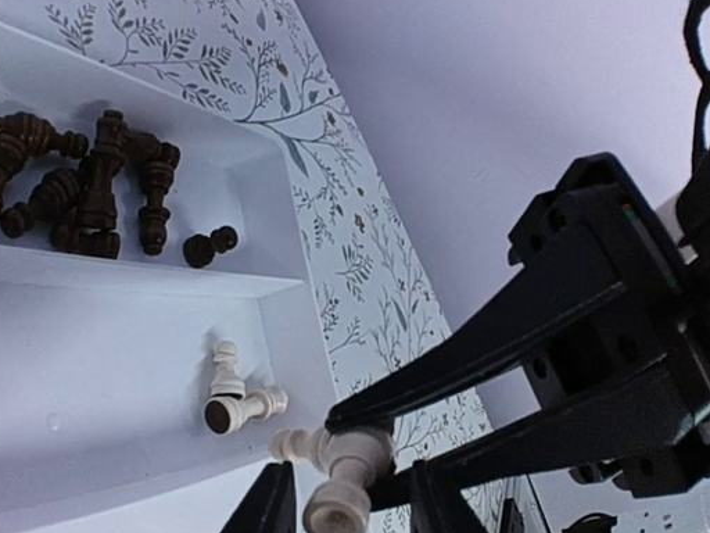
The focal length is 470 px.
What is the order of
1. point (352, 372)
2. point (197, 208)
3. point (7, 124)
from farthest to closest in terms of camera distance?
point (352, 372) > point (197, 208) > point (7, 124)

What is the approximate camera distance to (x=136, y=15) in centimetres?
23.1

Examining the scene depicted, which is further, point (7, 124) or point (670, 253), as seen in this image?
point (7, 124)

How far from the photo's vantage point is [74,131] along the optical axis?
0.566 feet

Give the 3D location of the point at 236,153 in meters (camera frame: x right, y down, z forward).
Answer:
(-0.067, -0.064, 0.257)

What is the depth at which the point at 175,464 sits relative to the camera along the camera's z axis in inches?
6.92

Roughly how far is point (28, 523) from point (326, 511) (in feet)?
0.33

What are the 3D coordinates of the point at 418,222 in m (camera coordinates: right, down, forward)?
(0.074, -0.051, 0.551)

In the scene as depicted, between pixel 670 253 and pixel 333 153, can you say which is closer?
pixel 670 253

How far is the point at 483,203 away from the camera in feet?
1.71

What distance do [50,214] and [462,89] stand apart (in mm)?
440

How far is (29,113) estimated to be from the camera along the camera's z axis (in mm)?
156

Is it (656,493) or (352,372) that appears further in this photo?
(352,372)

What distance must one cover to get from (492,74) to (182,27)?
1.092 feet

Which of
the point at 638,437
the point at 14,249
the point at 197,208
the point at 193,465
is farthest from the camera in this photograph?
the point at 197,208

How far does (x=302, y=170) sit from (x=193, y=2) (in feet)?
0.50

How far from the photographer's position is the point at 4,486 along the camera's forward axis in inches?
4.40

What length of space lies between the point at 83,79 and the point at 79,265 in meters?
0.08

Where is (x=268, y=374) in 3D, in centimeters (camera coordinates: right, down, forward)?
(-4.6, 5.7, 24.4)

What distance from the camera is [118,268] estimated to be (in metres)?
0.15

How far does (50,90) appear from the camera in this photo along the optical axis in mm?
156

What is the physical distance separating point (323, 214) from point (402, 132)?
0.21 metres

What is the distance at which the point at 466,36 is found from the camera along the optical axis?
0.46 metres
